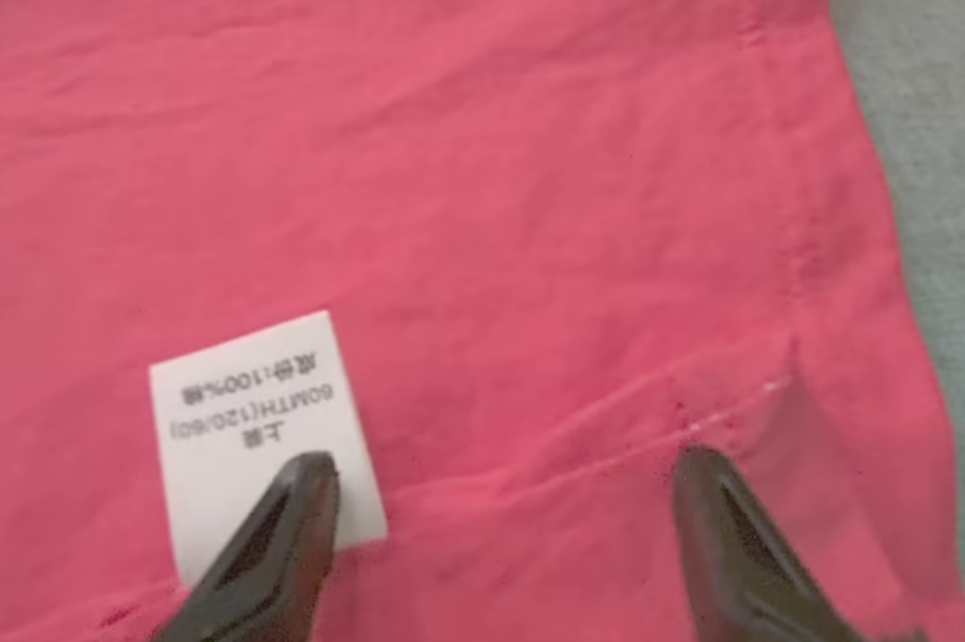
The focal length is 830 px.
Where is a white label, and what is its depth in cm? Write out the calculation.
Pixel: (252, 399)
Edge pixels: (163, 472), (358, 423)
Size in the image = sqrt((358 - 163)**2 + (472 - 423)**2) = 201 px
Physical size ~ 2.8 cm
Depth = focal length * physical size / size in the image = 830 * 2.8 / 201 = 11.6 cm
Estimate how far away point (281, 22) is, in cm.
17.4
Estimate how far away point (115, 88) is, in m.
0.17
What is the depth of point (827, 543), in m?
0.10
